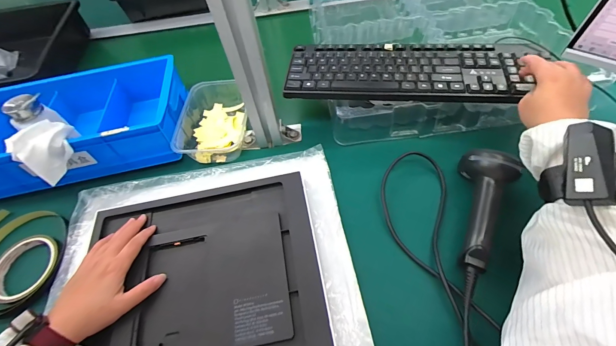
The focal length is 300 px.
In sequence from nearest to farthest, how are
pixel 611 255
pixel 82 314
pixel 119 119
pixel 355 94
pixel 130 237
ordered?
pixel 611 255, pixel 82 314, pixel 130 237, pixel 355 94, pixel 119 119

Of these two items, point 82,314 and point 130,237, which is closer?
point 82,314

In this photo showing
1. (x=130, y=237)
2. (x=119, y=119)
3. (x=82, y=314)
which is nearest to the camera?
(x=82, y=314)

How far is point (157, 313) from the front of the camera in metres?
0.351

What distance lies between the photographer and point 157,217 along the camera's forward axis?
421 millimetres

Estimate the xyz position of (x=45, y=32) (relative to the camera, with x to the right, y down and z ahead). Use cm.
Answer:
(-59.5, -31.8, 66.1)

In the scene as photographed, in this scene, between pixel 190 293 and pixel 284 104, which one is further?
pixel 284 104

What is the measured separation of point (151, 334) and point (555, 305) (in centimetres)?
39.3

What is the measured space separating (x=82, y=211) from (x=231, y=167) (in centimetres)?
22.0

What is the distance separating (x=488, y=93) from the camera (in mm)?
417

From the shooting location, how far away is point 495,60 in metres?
0.441

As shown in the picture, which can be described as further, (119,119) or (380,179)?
(119,119)

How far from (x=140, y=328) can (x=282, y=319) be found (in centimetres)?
16.2

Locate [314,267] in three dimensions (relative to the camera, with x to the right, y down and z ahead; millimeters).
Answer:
(8, 112, 355)

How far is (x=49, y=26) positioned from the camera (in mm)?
649

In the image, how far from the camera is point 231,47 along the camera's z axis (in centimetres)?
34.0

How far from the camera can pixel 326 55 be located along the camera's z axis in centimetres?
49.0

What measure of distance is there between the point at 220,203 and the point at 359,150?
23.1 cm

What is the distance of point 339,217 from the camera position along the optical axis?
1.338 feet

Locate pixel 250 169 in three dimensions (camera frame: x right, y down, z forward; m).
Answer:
(-0.089, -0.005, 0.455)

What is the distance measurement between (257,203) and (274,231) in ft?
0.168

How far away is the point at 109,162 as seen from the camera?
0.475m

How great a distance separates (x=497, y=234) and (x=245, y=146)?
382 millimetres
